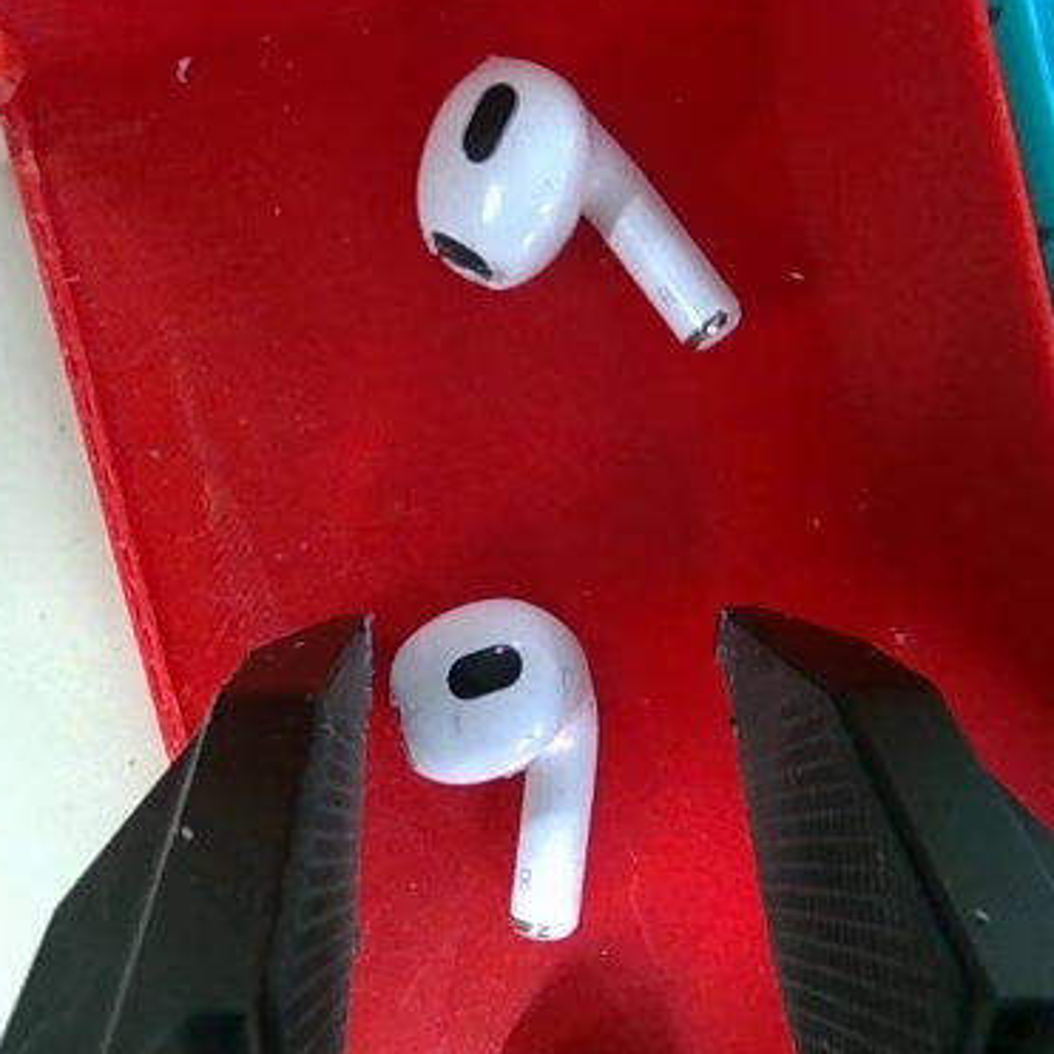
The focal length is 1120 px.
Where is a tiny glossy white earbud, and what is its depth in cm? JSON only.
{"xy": [492, 691], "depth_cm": 10.1}
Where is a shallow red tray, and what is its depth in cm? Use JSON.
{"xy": [328, 427], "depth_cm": 11.0}
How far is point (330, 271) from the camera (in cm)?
10.9
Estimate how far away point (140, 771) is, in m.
0.11
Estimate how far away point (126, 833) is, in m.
0.07
